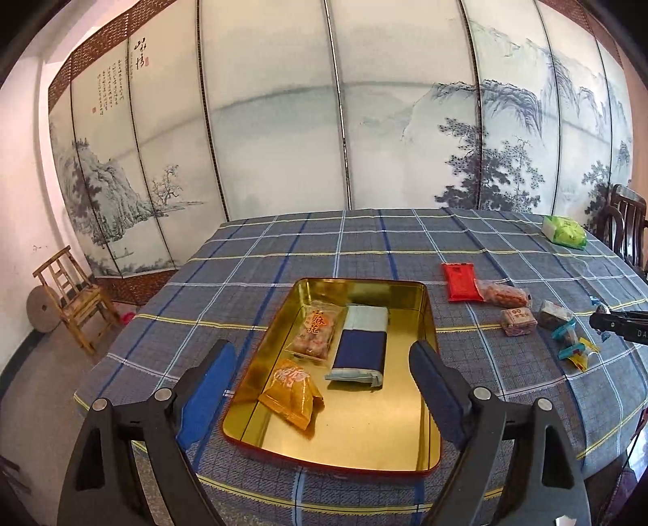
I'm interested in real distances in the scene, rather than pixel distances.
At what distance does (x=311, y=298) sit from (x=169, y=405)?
29.5 cm

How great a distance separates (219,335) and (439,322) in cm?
30.9

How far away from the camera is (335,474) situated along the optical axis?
5.70 inches

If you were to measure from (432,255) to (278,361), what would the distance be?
1.165 ft

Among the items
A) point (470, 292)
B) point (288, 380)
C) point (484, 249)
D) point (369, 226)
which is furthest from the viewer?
point (369, 226)

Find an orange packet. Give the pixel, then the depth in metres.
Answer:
(292, 395), 0.212 metres

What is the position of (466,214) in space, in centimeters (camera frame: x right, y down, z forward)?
(43.4, -18.5, 64.7)

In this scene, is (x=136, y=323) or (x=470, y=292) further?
(x=136, y=323)

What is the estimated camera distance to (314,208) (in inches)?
35.46

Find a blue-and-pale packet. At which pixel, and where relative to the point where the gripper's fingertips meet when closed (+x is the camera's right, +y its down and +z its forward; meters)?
[361, 348], offset (0.043, 0.047, 0.138)

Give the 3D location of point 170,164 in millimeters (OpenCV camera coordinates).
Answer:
(-677, -498, 882)

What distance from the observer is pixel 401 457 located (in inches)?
6.70

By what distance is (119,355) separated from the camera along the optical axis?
296 mm

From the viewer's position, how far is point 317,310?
1.077 ft

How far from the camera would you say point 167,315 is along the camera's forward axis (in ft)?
1.251

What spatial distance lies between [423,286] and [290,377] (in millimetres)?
196

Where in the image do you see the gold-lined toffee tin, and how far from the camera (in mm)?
[421, 291], 307 mm

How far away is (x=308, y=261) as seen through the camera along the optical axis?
0.490m

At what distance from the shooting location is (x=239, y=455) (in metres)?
0.183
